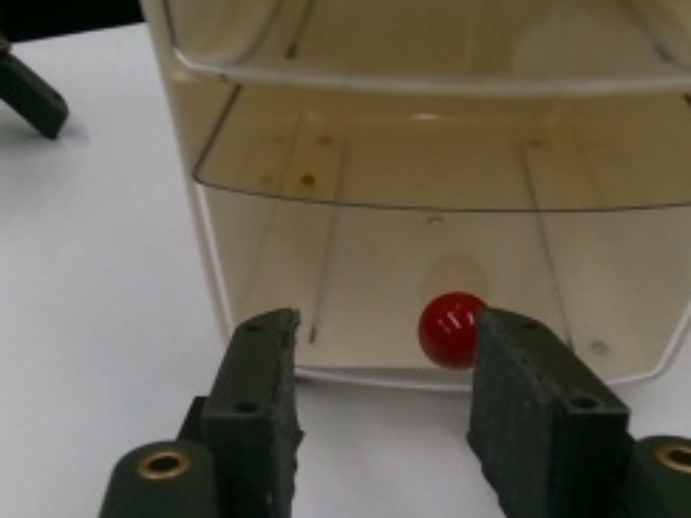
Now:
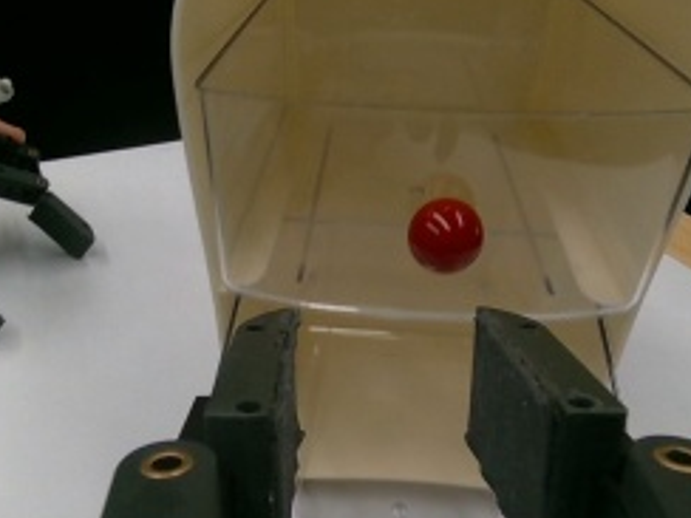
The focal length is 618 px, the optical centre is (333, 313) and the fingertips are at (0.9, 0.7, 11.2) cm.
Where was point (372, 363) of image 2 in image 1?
[399, 235]
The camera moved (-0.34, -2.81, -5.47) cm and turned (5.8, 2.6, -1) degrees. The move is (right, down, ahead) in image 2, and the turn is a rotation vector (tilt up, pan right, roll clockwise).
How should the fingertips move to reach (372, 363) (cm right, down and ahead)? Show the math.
Same point in image 1: (399, 235)
Lens distortion: small
With the camera's turn undone = (399, 235) rotated by (-5.8, -2.6, 1) degrees = (371, 299)
Disparity in y = 299 − 363 = -64 px
Pixels from centre = 299 − 313 = -14 px
Depth = (focal length × move down − pixels from centre × move ahead) / disparity = (618 × (-2.81) − (-14) × (-5.47)) / (-64) = (-1736.58 − 76.58) / (-64) = -1813.16 / (-64) = 28.3 cm
Right of the camera = (x − centre x) × depth / focal length = (372 − 333) × 28.3 / 618 = 1.8 cm
Down from the camera = (y − centre y) × depth / focal length = (363 − 313) × 28.3 / 618 = 2.3 cm
From the fingertips = (right, down, depth) − fingertips = (1.8, 2.3, 28.3) − (0.9, 0.7, 11.2) = (0.9, 1.6, 17.1) cm
Would the fingertips close on that exact spot? no
